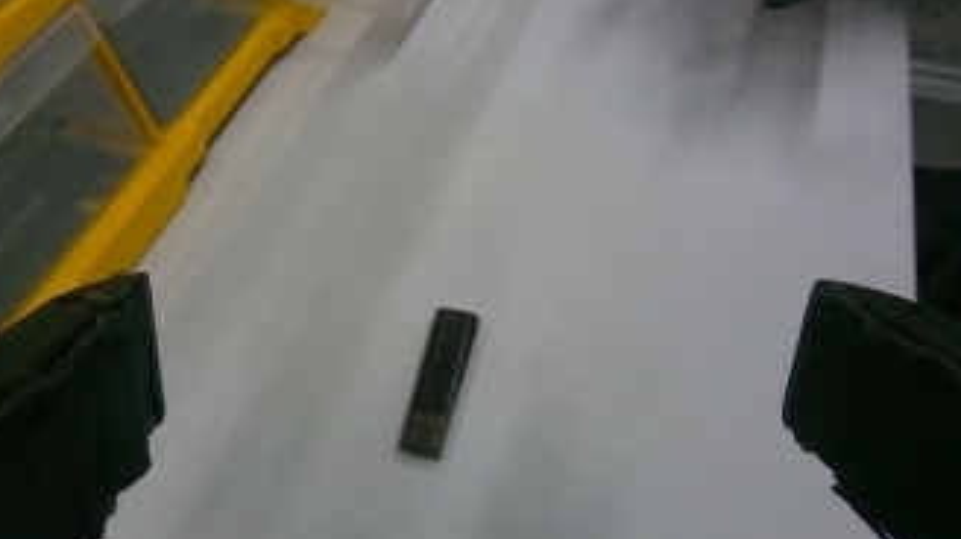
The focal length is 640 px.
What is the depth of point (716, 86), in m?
0.332
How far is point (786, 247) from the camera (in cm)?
27.2
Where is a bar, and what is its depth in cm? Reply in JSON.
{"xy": [440, 382], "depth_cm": 24.7}
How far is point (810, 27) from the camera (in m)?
0.349
